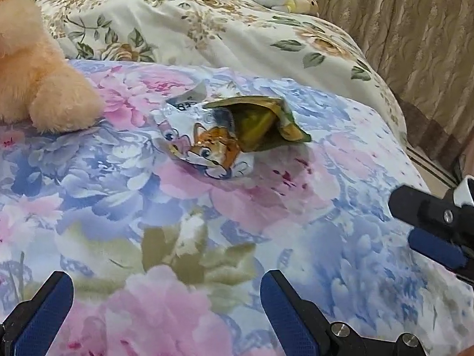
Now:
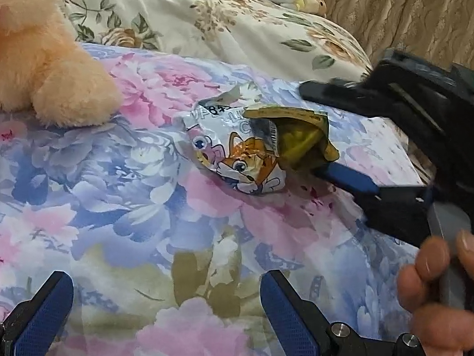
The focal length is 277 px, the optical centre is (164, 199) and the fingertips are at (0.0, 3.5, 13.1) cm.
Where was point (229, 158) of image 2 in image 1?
[194, 146]
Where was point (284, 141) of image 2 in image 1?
[243, 126]
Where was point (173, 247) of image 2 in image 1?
[144, 224]
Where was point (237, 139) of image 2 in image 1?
[200, 129]
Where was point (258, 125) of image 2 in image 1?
[223, 115]
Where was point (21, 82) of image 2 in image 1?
[19, 97]
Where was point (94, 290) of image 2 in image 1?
[73, 259]
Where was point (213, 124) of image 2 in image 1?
[179, 118]
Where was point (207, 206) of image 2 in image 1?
[178, 190]
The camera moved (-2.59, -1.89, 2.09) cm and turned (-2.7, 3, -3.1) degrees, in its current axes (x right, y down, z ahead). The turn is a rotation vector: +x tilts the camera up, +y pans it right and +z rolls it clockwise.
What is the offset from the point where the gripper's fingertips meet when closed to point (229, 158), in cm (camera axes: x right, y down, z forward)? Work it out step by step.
Same point in image 1: (194, 146)
Lens distortion: small
With the camera's turn undone = (194, 146) rotated by (2.7, -3, 3.1) degrees = (183, 134)
Disparity in x = 183 - 229 = -46 px
Pixels from centre = 183 - 164 = 19 px
Depth = (focal length · move right - pixels from centre · move ahead) / disparity = (277 · (-2.59) - 19 · 2.09) / (-46) = (-717.43 - 39.71) / (-46) = -757.14 / (-46) = 16.5 cm
Right of the camera = (x - centre x) · depth / focal length = (229 - 164) · 16.5 / 277 = 3.9 cm
Down from the camera = (y - centre y) · depth / focal length = (158 - 199) · 16.5 / 277 = -2.4 cm
From the fingertips = (right, down, depth) - fingertips = (3.9, -2.4, 16.5) - (0.0, 3.5, 13.1) = (3.9, -5.9, 3.4) cm
If I closed now, would that point be between the fingertips? no
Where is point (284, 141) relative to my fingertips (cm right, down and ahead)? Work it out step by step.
Same point in image 1: (243, 126)
Lens distortion: too large to triangulate
Depth ≈ 14.3 cm
Right of the camera ≈ 6.8 cm
Down from the camera ≈ -3.3 cm
From the fingertips = (right, down, depth) - fingertips = (6.8, -3.3, 14.3) - (0.0, 3.5, 13.1) = (6.8, -6.8, 1.2) cm
If I closed now, would that point be between the fingertips? no
